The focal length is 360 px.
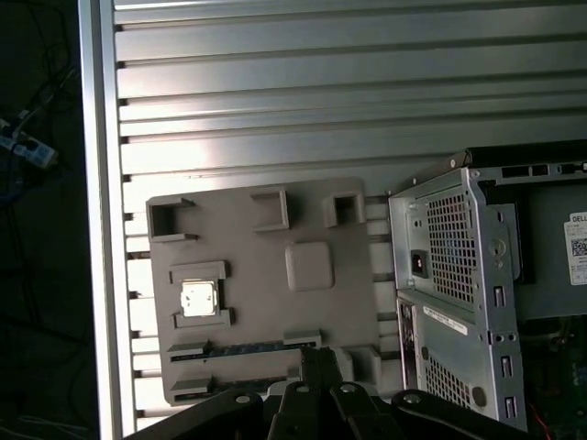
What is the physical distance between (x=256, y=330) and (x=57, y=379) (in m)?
1.174

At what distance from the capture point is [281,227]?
0.324 m

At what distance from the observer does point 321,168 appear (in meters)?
0.374

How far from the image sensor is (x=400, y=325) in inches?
13.93

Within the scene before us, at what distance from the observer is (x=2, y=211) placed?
1175 millimetres

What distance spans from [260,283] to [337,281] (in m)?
0.077

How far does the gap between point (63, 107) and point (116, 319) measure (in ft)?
3.767

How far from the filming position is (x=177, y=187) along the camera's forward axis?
1.220 feet

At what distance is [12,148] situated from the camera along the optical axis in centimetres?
110.8

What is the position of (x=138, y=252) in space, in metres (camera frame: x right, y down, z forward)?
(-0.161, 0.029, 0.373)

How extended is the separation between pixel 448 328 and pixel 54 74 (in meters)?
1.456

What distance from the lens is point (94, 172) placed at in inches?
14.50

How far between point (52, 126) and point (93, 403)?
0.933 metres

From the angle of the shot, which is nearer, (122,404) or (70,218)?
(122,404)

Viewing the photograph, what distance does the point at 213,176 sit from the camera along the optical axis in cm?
37.3

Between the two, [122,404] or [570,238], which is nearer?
[570,238]

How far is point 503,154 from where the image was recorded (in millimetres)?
203

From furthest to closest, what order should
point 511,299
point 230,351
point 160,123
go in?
point 160,123, point 230,351, point 511,299

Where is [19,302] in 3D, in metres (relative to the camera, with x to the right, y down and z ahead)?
(-0.896, 0.255, 1.173)

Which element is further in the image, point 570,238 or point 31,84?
point 31,84

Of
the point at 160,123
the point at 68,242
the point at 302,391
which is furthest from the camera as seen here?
the point at 68,242

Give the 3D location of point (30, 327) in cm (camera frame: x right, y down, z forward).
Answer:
(-86.4, 33.8, 117.8)

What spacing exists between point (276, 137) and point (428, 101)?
16.4 cm
